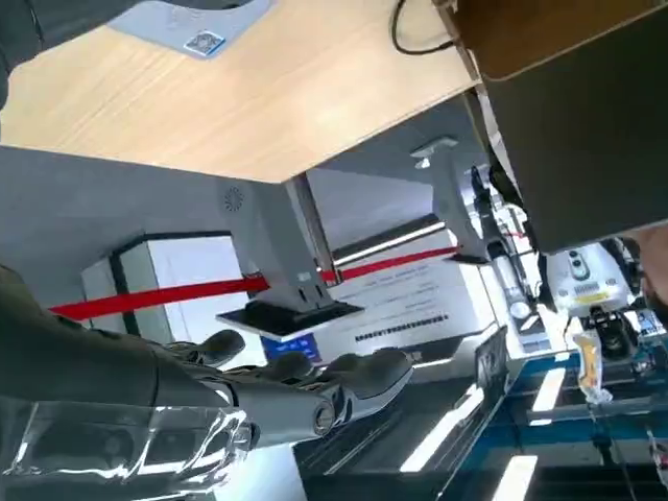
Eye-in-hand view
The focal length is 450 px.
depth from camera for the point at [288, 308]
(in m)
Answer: 1.604 m
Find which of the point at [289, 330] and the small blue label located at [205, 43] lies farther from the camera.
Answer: the point at [289, 330]
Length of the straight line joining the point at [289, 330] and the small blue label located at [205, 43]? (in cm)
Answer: 121.2 cm
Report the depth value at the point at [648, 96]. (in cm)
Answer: 32.3 cm
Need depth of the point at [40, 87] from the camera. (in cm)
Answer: 34.5 cm
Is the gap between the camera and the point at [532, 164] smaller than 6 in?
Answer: nope
